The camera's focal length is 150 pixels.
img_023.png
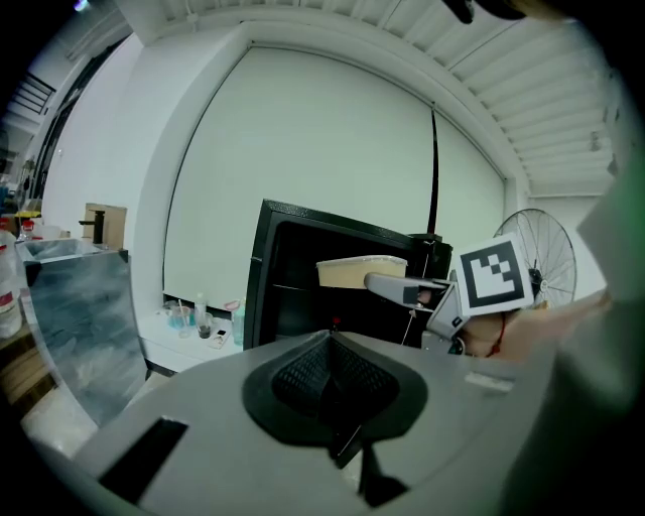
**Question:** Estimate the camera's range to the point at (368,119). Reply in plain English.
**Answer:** 83.5 centimeters or so.

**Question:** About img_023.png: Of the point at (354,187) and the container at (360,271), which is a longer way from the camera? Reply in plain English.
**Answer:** The point at (354,187) is further.

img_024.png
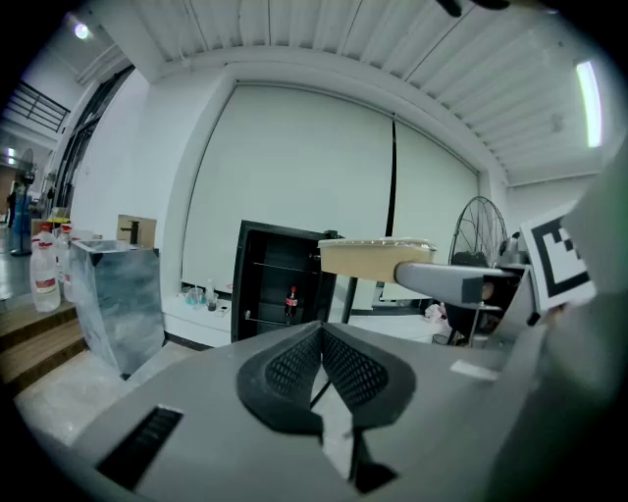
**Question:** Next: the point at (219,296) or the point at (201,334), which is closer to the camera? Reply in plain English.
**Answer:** The point at (201,334) is closest.

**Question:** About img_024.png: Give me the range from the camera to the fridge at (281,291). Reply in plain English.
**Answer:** 84.7 centimeters from the camera.

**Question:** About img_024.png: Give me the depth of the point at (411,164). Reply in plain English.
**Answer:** 127.7 centimeters, roughly.

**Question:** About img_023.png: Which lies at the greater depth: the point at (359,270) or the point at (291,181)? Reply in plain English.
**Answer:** The point at (291,181) is further.

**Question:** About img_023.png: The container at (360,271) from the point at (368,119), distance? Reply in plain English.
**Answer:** Roughly 118.3 centimeters.

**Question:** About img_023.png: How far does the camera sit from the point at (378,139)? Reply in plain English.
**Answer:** It's roughly 86.3 centimeters from the lens.

